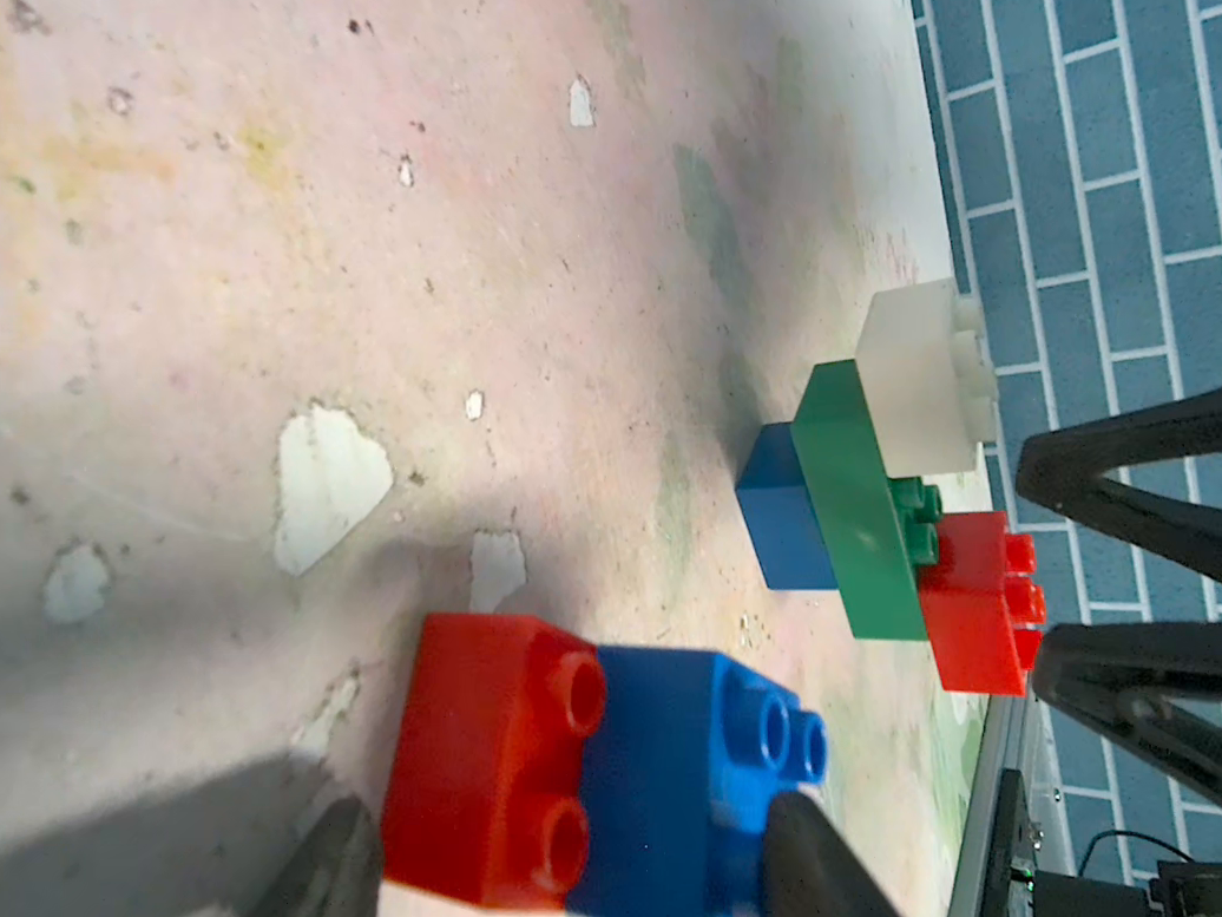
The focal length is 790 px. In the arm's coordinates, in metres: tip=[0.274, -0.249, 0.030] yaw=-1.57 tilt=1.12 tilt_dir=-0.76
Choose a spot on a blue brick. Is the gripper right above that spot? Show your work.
Blue brick: at (671, 787)
Where the gripper would land: (567, 806)
Offset right in the picture ≈ 0.004 m
Offset up in the picture ≈ 0.003 m
Picture right, in the arm's axes = (cos(yaw), sin(yaw)) = (cos(-1.57), sin(-1.57)) = (0.001, -1.000)
Picture up, in the arm's axes = (-sin(yaw), cos(yaw)) = (1.000, 0.001)
Move = offset right × picture right + offset up × picture up = 0.004 × (0.001, -1.000) + 0.003 × (1.000, 0.001) = (0.003, -0.004) m
Target = tip + move = (0.274, -0.249) + (0.003, -0.004) = (0.277, -0.253) m
Distance to move = √(0.003² + (-0.004)²) = 0.005 m
Lined up (within 0.02 m)? 0.005 < 0.02, so yes
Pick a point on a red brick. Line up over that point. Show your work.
Red brick: at (499, 764)
Where the gripper would land: (567, 806)
Offset right in the picture ≈ -0.010 m
Offset up in the picture ≈ 0.006 m
Picture right, in the arm's axes = (cos(yaw), sin(yaw)) = (cos(-1.57), sin(-1.57)) = (0.001, -1.000)
Picture up, in the arm's axes = (-sin(yaw), cos(yaw)) = (1.000, 0.001)
Move = offset right × picture right + offset up × picture up = -0.010 × (0.001, -1.000) + 0.006 × (1.000, 0.001) = (0.006, 0.010) m
Target = tip + move = (0.274, -0.249) + (0.006, 0.010) = (0.280, -0.239) m
Distance to move = √(0.006² + 0.010²) = 0.012 m
Lined up to begin with (within 0.02 m)? 0.012 < 0.02, so yes
